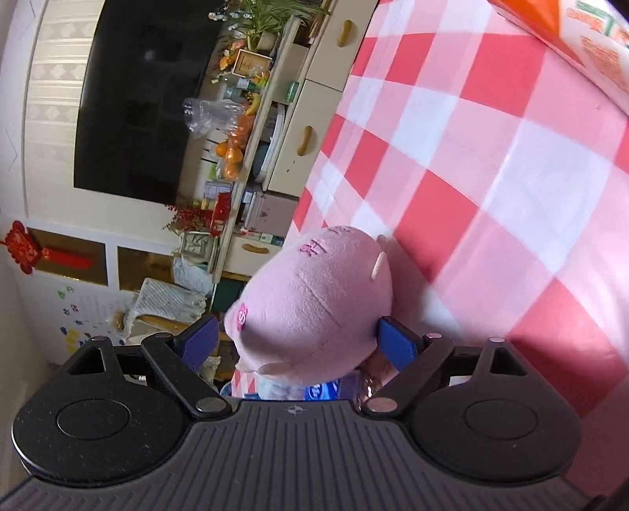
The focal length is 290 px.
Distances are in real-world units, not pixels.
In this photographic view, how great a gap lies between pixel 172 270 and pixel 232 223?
65.0cm

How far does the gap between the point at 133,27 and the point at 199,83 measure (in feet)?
1.601

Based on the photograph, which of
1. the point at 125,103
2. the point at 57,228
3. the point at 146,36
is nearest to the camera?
the point at 146,36

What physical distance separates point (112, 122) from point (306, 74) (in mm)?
959

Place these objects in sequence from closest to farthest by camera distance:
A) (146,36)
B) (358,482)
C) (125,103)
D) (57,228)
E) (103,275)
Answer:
(358,482) < (146,36) < (125,103) < (57,228) < (103,275)

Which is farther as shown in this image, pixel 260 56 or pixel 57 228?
pixel 57 228

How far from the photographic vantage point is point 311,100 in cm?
111.6

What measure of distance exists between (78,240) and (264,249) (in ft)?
3.880

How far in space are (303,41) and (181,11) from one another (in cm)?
61.4

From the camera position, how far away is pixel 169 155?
4.336 feet

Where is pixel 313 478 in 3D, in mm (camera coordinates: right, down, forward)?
(2, 39, 40)

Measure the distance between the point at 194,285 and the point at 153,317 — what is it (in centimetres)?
38.6

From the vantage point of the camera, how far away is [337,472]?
4.1cm

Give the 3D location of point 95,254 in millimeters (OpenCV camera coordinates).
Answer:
(-1262, 25, 1520)

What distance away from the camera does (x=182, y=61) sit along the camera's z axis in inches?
43.13

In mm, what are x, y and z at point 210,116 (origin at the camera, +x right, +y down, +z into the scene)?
(-374, -559, 1120)

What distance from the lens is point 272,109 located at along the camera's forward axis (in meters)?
1.153

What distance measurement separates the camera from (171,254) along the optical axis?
166.3 cm

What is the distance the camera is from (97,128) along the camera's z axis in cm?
114.0

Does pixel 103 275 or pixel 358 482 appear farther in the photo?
pixel 103 275

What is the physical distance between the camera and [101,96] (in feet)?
3.486

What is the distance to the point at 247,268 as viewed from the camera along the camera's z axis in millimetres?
1500

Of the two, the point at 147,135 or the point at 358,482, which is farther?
the point at 147,135
